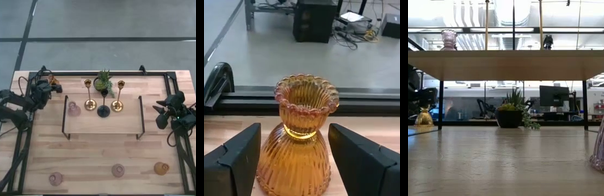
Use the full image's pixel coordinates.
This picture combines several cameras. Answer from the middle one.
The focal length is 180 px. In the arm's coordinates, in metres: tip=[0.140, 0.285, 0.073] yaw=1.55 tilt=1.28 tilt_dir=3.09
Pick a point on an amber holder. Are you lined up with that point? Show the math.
Amber holder: at (300, 136)
Going straight down, the gripper lands at: (294, 136)
Gap right in the picture ≈ 0.004 m
Gap up in the picture ≈ 0.000 m
Picture right, in the arm's axes = (cos(yaw), sin(yaw)) = (cos(1.55), sin(1.55)) = (0.021, 1.000)
Picture up, in the arm's axes = (-sin(yaw), cos(yaw)) = (-1.000, 0.021)
Move = gap right · picture right + gap up · picture up = 0.004 · (0.021, 1.000) + 0.000 · (-1.000, 0.021) = (0.000, 0.004) m
Goal = tip + move = (0.140, 0.285) + (0.000, 0.004) = (0.140, 0.289) m
Length of the move = √(0.000² + 0.004²) = 0.004 m
Lined up (within 0.02 m)? 0.004 < 0.02, so yes
